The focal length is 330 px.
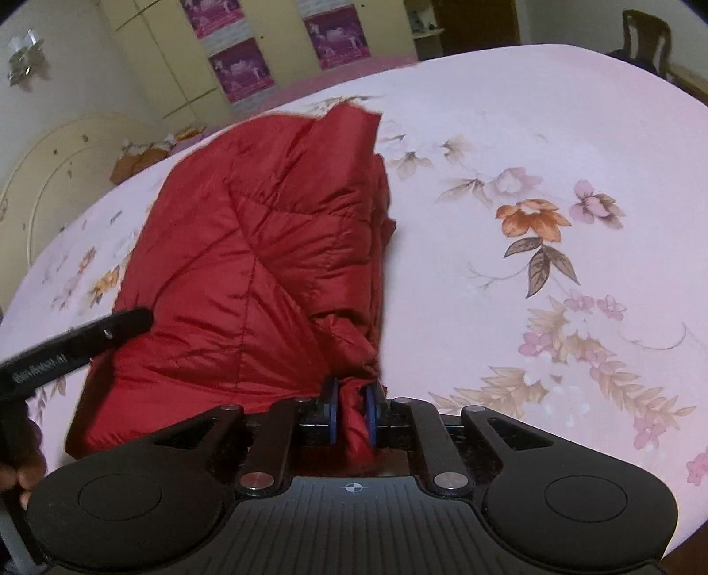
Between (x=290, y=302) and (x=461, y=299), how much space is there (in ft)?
0.383

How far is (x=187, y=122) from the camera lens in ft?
6.916

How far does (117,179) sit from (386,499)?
2142mm

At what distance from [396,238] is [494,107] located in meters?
0.301

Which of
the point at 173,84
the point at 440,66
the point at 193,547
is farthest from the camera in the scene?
the point at 173,84

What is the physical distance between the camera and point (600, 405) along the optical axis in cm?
14.2

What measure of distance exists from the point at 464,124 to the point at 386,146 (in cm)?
11.0

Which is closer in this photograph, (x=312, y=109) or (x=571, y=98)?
(x=571, y=98)

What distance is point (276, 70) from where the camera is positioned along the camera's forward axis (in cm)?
194.0

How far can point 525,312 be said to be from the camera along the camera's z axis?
192 mm

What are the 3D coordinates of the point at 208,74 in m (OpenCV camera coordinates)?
(-1.096, -1.741, 1.849)

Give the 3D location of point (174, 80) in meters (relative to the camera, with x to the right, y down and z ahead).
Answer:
(-1.379, -1.732, 1.806)

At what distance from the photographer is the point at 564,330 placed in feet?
0.576

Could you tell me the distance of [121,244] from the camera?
43.7cm

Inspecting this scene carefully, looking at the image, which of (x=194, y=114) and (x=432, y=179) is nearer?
(x=432, y=179)

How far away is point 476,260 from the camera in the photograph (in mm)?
226

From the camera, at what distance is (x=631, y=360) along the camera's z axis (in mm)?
147

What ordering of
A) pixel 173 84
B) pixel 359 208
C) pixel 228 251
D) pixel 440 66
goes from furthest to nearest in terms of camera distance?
pixel 173 84, pixel 440 66, pixel 228 251, pixel 359 208

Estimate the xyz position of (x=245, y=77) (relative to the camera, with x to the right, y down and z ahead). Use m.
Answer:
(-0.815, -1.708, 1.936)

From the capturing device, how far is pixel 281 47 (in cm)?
180.6

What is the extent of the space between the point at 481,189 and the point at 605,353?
180mm

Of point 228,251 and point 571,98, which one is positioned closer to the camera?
point 228,251

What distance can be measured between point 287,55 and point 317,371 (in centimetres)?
257.0
